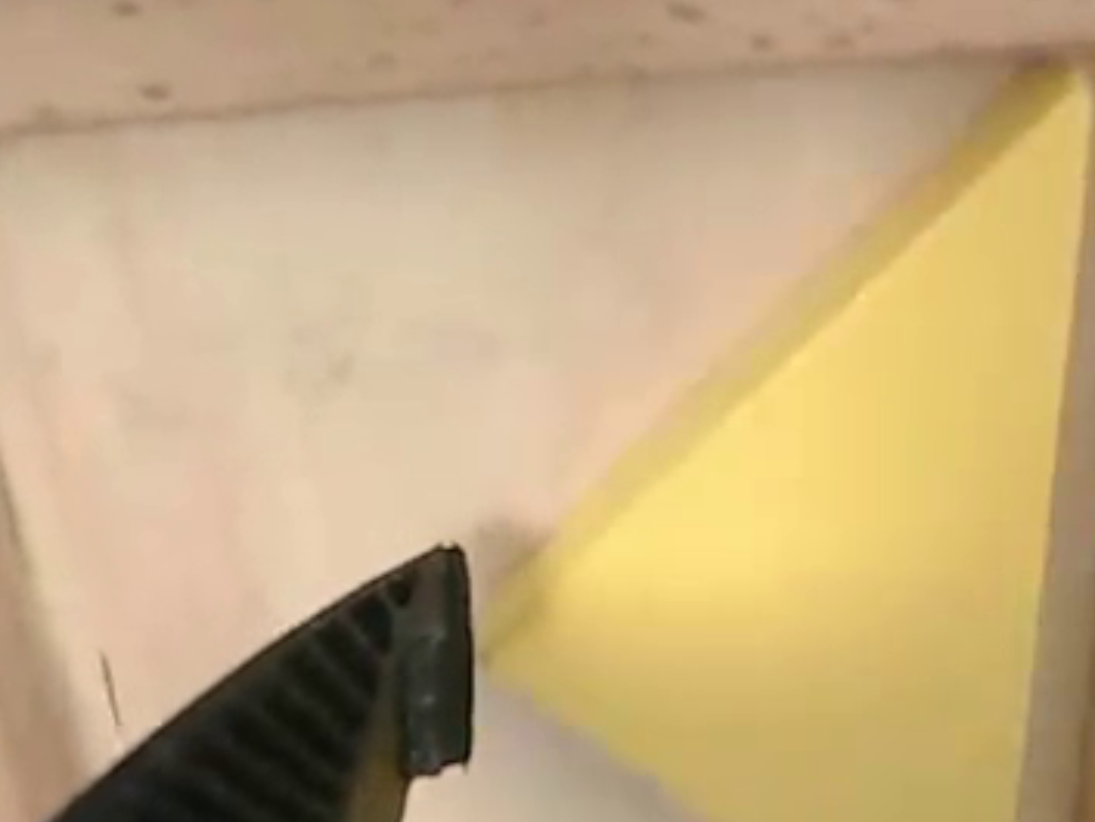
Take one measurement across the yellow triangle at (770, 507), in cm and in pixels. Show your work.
Actual span ≈ 4.4 cm
Opposite edges: (603, 489), (1050, 538)
Apparent span = √((1050 - 603)² + (538 - 489)²) = 450 px
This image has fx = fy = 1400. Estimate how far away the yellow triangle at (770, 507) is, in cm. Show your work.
Distance = focal length × actual span / apparent span = 1400 × 4.4 / 450 = 13.7 cm
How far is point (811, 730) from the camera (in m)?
0.147
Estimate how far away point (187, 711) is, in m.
0.102
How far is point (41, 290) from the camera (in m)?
0.132
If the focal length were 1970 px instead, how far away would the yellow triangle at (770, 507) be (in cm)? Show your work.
Distance = focal length × actual span / apparent span = 1970 × 4.4 / 450 = 19.3 cm
